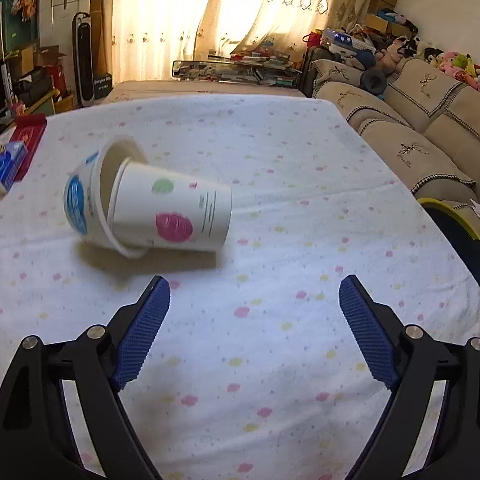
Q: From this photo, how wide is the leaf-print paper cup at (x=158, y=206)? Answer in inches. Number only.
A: 2.2
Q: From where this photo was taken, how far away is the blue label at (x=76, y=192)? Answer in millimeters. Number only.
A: 145
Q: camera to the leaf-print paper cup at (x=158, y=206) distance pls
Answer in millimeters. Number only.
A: 159
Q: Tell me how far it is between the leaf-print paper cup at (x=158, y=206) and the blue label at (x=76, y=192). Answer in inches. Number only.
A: 2.5
